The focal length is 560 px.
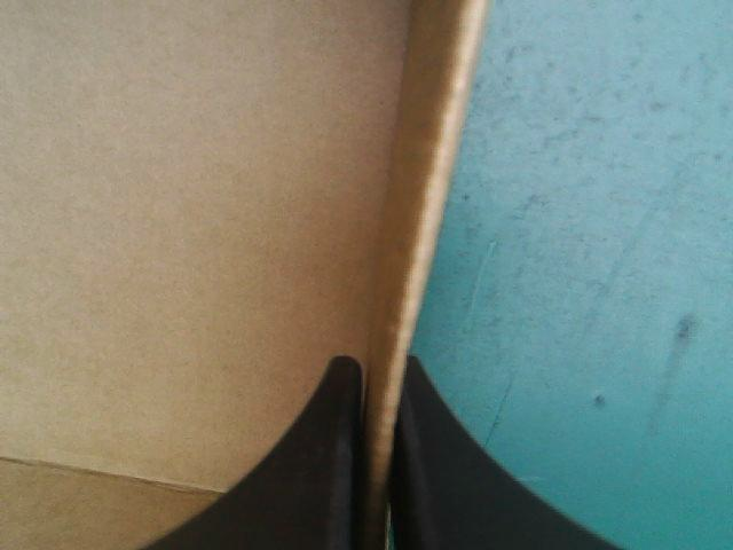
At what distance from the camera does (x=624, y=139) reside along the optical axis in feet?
0.605

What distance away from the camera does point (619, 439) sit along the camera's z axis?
0.201 metres

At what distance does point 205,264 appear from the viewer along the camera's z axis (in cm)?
17.4

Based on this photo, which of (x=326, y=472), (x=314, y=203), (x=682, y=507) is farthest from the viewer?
(x=682, y=507)

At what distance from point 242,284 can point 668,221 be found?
140 mm

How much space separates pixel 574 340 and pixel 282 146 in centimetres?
11.9

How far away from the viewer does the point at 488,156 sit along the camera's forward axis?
18.8cm

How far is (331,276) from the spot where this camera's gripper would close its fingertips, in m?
0.056

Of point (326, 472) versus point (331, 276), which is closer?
point (326, 472)

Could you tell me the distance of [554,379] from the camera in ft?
0.653

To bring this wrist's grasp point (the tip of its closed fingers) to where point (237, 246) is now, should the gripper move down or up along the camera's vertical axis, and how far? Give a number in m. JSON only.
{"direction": "up", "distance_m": 0.033}

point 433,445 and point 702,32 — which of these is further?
point 702,32

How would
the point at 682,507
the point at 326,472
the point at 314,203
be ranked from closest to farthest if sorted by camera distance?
the point at 326,472, the point at 314,203, the point at 682,507

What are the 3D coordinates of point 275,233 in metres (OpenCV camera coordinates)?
(-0.027, -0.005, 0.170)

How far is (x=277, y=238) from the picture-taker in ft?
0.558

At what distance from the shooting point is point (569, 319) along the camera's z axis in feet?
0.640

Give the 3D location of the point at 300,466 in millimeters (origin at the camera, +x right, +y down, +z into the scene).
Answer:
(-9, 30, 78)

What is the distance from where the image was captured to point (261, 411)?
18.6 cm

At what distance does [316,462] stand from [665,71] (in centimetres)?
16.7

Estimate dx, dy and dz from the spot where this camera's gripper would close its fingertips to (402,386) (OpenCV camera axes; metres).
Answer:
(0.005, -0.007, -0.021)

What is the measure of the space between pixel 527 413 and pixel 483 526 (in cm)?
14.8

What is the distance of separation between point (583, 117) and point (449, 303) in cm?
7.5

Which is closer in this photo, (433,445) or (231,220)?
(433,445)

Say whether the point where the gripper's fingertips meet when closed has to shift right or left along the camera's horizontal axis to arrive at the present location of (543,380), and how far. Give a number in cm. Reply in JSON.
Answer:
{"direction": "right", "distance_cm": 6.1}

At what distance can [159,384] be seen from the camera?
0.187 metres

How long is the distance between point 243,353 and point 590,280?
11.8 centimetres

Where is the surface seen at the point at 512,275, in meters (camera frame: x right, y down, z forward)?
(0.050, 0.009, 0.194)
